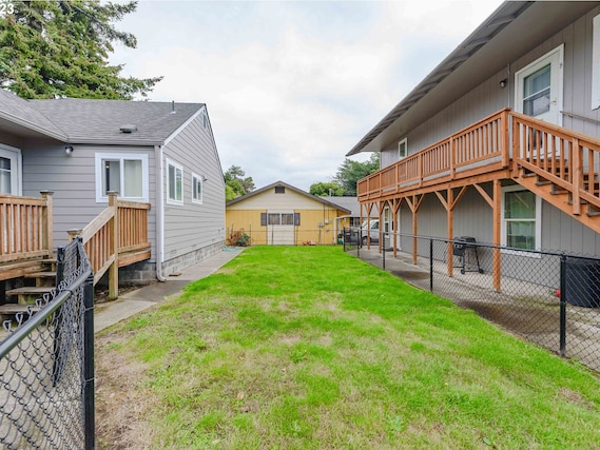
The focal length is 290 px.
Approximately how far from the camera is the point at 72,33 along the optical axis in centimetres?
1780

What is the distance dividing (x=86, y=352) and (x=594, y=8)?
8.20 meters

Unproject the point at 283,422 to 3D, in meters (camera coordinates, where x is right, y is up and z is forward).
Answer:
(-0.13, -1.52, 2.23)

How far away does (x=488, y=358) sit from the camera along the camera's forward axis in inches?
122

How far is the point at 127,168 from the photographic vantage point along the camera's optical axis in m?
7.11

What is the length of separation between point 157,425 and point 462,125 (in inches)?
379

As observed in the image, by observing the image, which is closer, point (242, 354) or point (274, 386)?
point (274, 386)

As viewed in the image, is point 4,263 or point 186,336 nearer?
point 186,336

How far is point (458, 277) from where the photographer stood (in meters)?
7.09

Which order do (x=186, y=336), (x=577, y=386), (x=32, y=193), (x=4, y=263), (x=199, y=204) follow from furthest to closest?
(x=199, y=204), (x=32, y=193), (x=4, y=263), (x=186, y=336), (x=577, y=386)

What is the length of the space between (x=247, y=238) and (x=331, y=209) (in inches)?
238

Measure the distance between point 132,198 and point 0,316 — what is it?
137 inches

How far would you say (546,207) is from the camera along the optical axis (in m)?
5.85

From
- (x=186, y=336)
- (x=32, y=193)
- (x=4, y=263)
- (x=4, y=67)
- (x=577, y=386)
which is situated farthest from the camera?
(x=4, y=67)

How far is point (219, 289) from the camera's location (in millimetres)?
6224

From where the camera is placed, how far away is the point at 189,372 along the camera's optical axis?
294cm

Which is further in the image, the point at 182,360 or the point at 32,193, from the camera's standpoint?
the point at 32,193

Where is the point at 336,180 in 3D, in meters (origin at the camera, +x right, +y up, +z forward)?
(6.51, 7.74, 50.35)

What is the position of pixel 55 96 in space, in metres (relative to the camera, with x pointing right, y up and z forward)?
(-13.30, 7.00, 15.89)

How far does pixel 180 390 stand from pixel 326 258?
29.3 feet

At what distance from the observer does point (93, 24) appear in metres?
18.9

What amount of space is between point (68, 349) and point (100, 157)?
5.81m

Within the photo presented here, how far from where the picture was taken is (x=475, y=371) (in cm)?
288
